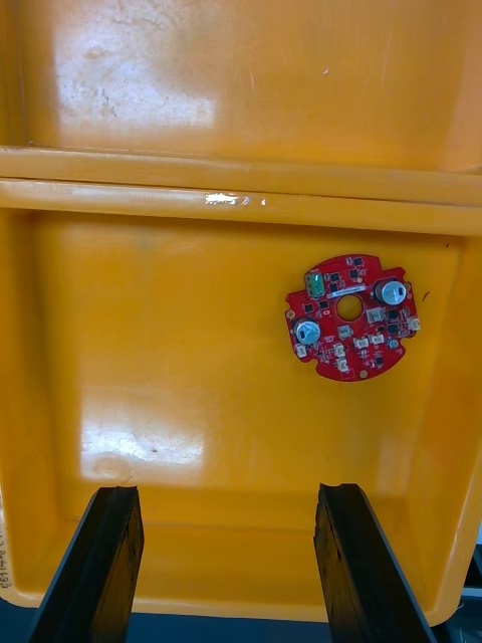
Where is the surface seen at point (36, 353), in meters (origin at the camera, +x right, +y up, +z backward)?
(-0.145, -0.031, -0.293)

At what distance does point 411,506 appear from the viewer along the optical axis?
327 mm

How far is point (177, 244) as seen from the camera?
27.5cm

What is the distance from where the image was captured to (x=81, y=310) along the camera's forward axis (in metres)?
0.290

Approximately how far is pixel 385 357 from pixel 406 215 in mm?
114

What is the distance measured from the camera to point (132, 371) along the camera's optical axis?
304mm

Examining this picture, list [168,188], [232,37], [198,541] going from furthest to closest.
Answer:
[198,541] > [232,37] > [168,188]

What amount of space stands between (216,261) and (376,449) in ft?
0.663

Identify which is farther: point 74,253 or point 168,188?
point 74,253

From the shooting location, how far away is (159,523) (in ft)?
1.137

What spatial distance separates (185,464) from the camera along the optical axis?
32.9 centimetres

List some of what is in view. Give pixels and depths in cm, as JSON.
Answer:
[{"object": "board", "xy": [350, 316], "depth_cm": 28.4}]

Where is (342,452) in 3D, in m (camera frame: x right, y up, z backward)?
(0.092, -0.116, -0.324)

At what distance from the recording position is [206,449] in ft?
1.063

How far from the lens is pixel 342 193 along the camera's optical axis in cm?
20.3

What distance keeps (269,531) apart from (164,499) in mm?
98

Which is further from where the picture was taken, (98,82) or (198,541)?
(198,541)

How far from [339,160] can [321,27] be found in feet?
0.255
